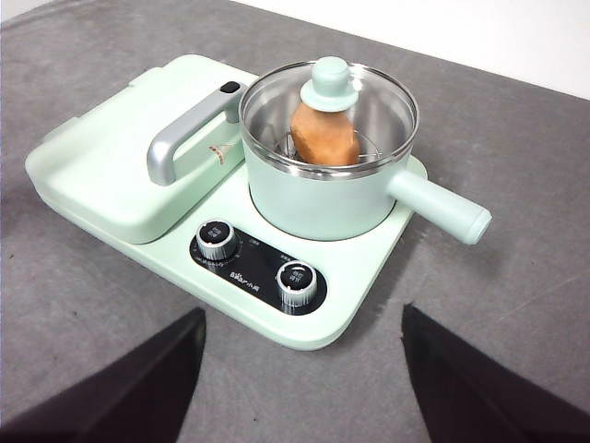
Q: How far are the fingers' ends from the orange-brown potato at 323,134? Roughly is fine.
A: about 0.25 metres
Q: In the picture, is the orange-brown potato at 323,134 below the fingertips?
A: no
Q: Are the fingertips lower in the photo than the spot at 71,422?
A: no
